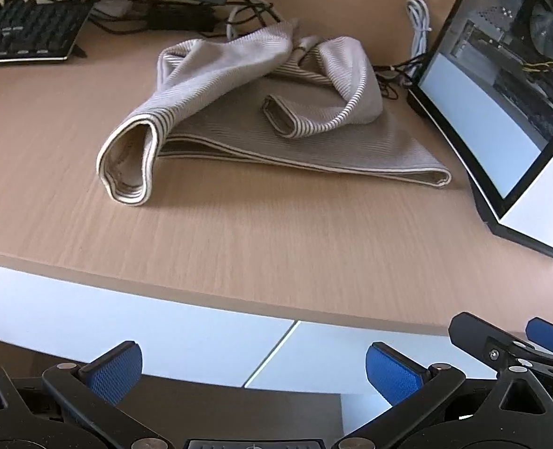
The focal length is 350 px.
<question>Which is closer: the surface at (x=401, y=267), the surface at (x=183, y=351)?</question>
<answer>The surface at (x=183, y=351)</answer>
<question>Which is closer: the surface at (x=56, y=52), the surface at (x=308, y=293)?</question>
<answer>The surface at (x=308, y=293)</answer>
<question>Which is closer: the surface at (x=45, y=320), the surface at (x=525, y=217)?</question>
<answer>The surface at (x=45, y=320)</answer>
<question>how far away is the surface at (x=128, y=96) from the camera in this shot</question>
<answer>312 mm</answer>
